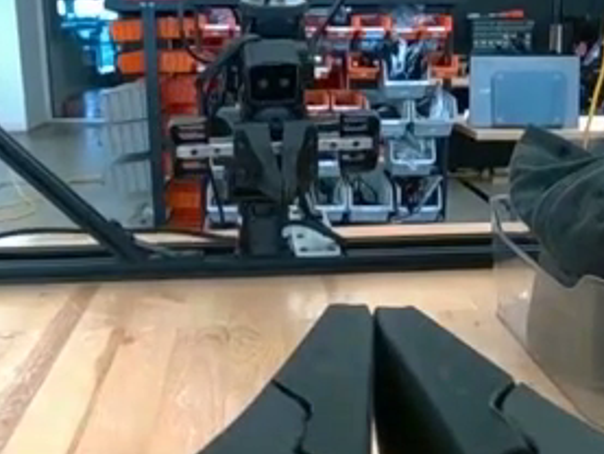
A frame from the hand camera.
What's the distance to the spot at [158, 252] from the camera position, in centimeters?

Maybe 77.1 centimeters.

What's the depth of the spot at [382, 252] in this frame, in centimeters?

Close to 80.3 centimeters.

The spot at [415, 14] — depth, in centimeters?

Approximately 240.6 centimeters.

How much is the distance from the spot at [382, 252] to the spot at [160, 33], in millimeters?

Roughly 2117 millimeters in a straight line.

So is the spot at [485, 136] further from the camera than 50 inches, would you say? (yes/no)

yes

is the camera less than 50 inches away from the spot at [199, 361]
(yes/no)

yes

